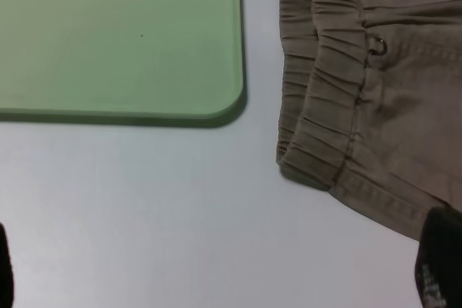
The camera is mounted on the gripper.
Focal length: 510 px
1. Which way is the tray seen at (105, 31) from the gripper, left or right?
left
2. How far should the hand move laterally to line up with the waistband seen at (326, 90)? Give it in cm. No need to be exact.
10 right
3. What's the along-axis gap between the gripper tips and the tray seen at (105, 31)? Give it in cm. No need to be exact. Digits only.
33
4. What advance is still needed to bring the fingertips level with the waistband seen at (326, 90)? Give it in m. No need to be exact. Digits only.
0.27
